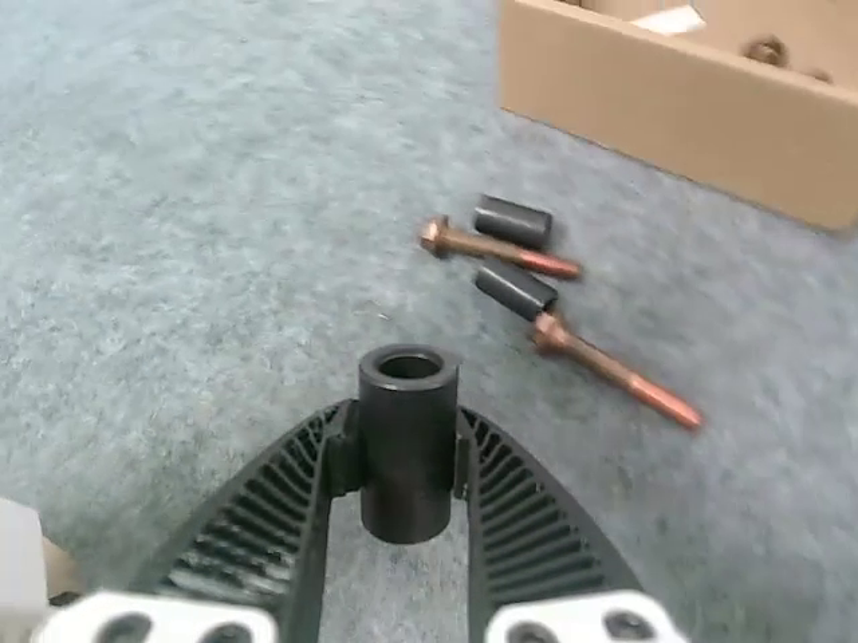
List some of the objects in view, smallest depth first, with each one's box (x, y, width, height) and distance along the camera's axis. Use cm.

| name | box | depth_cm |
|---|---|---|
| copper bolt | [531, 312, 171, 119] | 25.0 |
| cardboard box | [499, 0, 359, 229] | 27.1 |
| copper bolt | [420, 217, 162, 62] | 28.1 |
| copper bolt | [741, 36, 47, 31] | 32.0 |
| white paper piece | [631, 5, 74, 30] | 36.1 |

